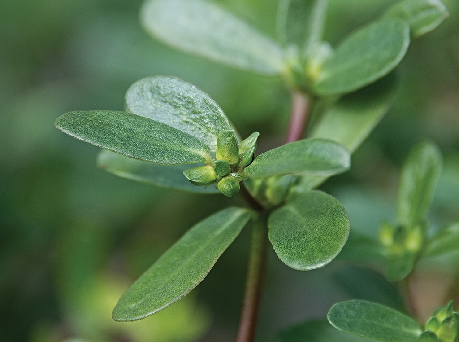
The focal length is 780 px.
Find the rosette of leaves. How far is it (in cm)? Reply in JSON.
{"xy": [204, 160], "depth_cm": 11.6}
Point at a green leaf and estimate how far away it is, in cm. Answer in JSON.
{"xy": [134, 136], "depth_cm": 11.0}
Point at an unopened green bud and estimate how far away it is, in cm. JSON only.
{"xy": [201, 175], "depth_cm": 11.7}
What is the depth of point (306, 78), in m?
0.14
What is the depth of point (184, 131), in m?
0.12
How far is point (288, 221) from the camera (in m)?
0.12
